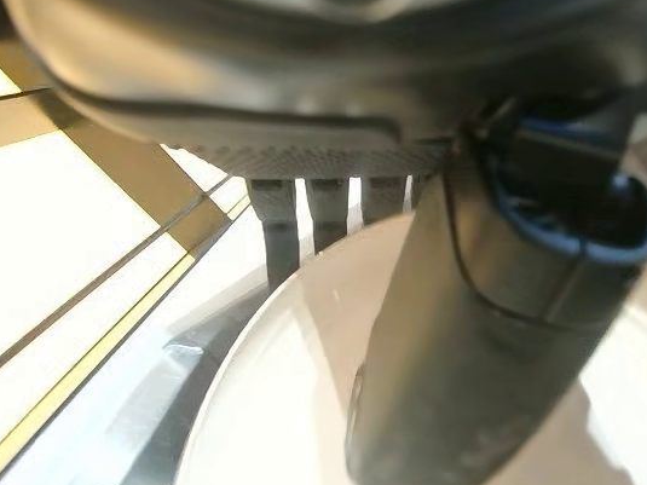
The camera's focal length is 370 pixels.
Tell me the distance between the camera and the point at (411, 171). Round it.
3 inches.
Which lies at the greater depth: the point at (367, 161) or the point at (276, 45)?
The point at (367, 161).
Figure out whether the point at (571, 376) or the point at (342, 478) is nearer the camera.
The point at (571, 376).
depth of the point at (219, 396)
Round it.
5 inches.
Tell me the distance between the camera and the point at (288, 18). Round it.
2 inches.
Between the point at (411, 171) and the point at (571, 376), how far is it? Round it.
2 inches.
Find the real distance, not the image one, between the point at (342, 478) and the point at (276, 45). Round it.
5 inches.
